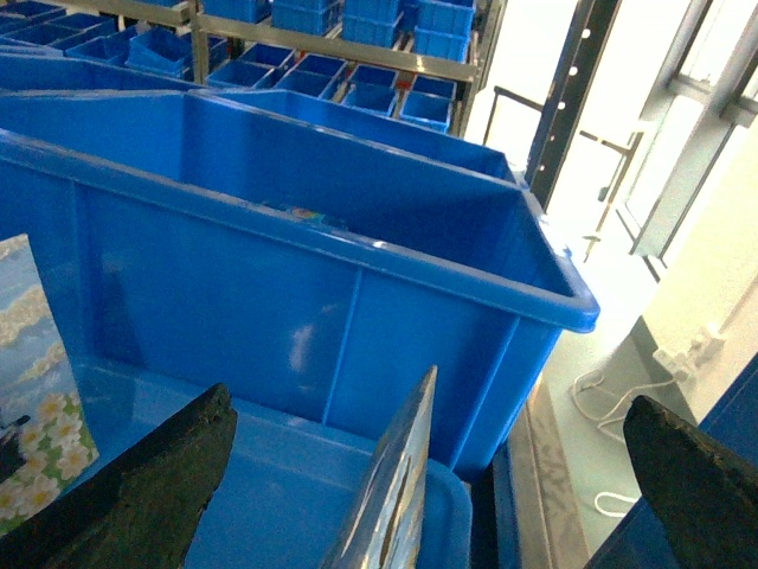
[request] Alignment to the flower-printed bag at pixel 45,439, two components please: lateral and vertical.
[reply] Aligning the claw with the flower-printed bag at pixel 45,439 in the tool frame takes 21.1 centimetres to the left and 14.0 centimetres down.
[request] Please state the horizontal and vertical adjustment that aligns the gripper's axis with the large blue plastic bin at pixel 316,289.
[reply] To line the gripper up with the large blue plastic bin at pixel 316,289 in its own frame, it should move 5.5 centimetres to the left and 7.2 centimetres down.
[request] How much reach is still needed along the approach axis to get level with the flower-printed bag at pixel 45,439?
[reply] Depth-wise, along the approach, the flower-printed bag at pixel 45,439 lies in front of the fingers by 11.4 centimetres.
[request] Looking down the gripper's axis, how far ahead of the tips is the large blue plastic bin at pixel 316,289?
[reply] The forward offset of the large blue plastic bin at pixel 316,289 from the gripper's fingertips along the approach axis is 17.2 centimetres.
